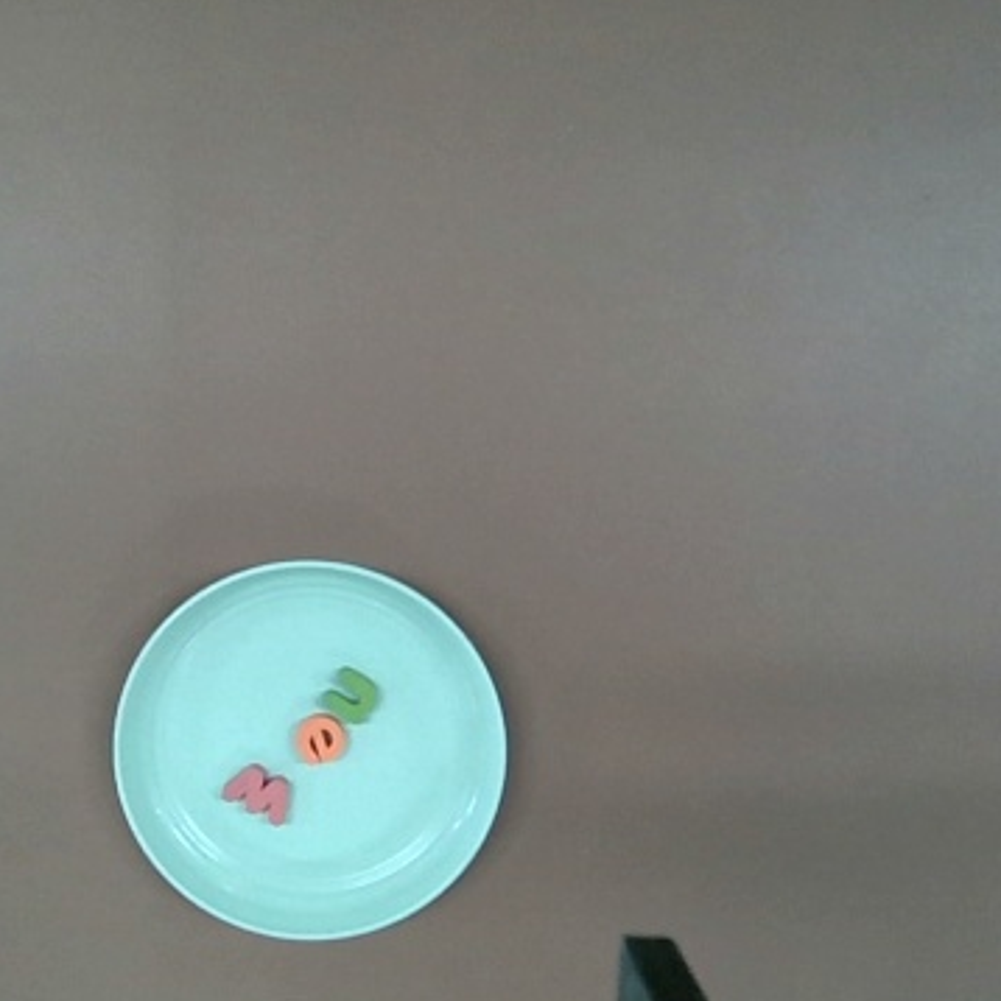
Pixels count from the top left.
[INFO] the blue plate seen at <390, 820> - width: 8 in
